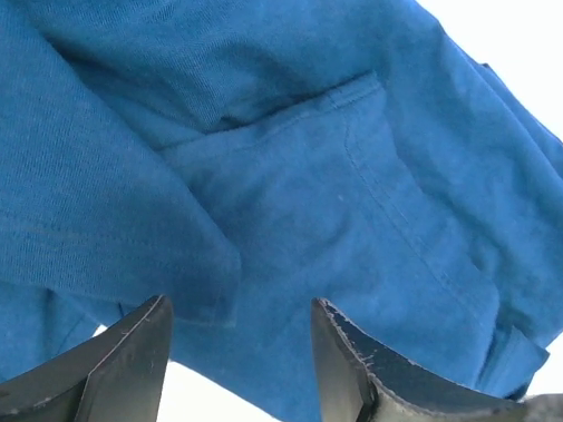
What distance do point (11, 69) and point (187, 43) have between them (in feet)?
0.16

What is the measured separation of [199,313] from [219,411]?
8.6cm

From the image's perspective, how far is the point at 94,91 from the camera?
0.441 feet

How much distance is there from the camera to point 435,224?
0.22 m

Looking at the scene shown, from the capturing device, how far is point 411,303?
8.35 inches

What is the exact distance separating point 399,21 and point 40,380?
16.1 cm

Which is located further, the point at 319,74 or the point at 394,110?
the point at 394,110

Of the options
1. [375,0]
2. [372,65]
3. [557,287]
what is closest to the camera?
[375,0]

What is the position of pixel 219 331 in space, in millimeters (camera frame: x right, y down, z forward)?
(-27, 51, 182)

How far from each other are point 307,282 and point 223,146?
74 mm

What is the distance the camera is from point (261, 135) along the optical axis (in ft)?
0.52

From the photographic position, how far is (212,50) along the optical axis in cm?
13.5

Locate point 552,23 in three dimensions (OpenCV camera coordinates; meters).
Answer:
(0.140, -0.096, 0.233)

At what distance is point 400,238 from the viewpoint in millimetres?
207

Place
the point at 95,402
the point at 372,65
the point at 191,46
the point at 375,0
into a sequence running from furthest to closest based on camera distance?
1. the point at 372,65
2. the point at 375,0
3. the point at 191,46
4. the point at 95,402

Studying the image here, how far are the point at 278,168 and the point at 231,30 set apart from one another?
0.05 meters

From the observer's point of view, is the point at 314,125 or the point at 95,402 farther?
the point at 314,125

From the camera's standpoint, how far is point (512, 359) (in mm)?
235

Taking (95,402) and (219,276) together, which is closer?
(95,402)

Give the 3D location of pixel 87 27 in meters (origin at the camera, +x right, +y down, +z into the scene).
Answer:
(-0.055, -0.052, 0.123)

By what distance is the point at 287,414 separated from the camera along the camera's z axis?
0.19m

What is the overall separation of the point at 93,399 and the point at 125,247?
0.258 ft

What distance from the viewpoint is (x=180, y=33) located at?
0.13 metres
